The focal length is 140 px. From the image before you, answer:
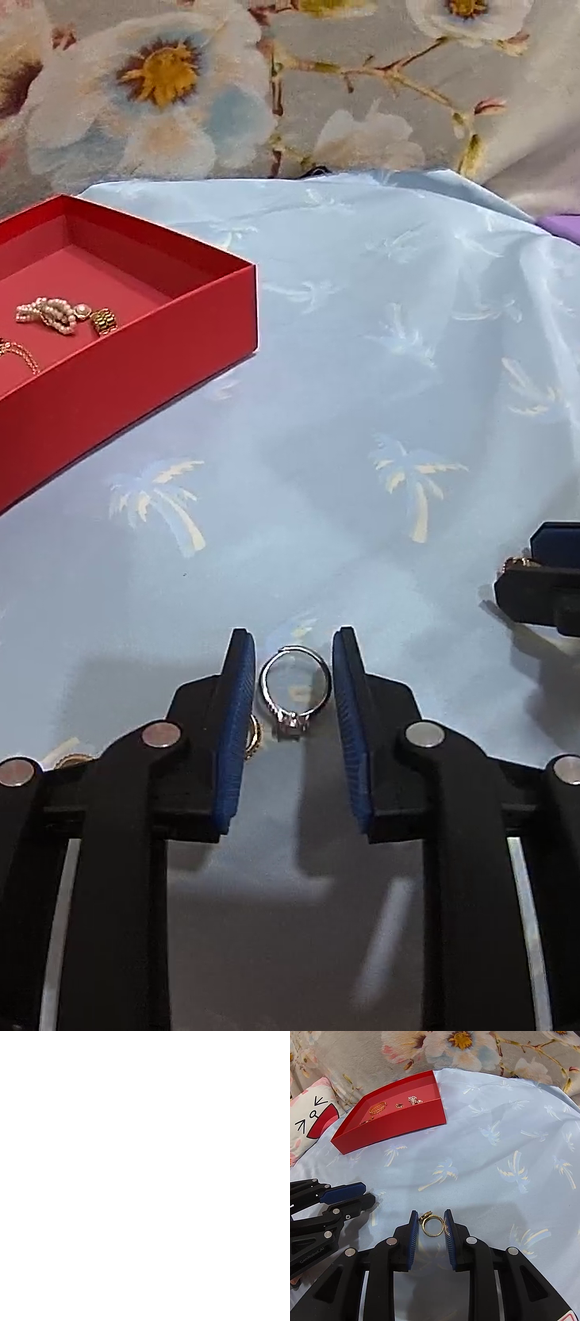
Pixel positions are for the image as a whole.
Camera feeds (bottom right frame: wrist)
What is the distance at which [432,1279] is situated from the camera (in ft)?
0.30

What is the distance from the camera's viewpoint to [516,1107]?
21.1cm

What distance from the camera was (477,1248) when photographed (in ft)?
0.23

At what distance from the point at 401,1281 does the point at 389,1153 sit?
18.6cm

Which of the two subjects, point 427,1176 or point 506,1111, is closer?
point 427,1176

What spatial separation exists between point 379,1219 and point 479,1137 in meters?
0.17

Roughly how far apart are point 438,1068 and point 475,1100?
22.5 centimetres

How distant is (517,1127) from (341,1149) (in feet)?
1.15

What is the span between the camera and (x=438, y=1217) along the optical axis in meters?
0.13

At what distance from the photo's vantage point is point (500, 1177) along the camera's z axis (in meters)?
0.14

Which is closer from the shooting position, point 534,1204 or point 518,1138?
point 534,1204

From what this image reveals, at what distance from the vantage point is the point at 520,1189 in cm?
12.6

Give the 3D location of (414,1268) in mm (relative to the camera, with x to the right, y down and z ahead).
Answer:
(-17, 81, 101)

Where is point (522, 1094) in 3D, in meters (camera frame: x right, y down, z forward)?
(0.198, -0.186, 0.222)

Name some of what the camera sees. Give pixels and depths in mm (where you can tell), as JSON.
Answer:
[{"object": "blue palm-print cloth", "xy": [497, 1155], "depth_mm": 165}, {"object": "tray", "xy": [395, 1131], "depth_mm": 236}, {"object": "cat-face pillow", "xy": [309, 1120]}, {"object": "gold ring", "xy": [433, 1225]}]

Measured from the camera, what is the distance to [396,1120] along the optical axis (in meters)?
0.22

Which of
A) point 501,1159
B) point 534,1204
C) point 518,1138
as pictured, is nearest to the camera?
point 534,1204

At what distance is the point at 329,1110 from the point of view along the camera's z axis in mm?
442
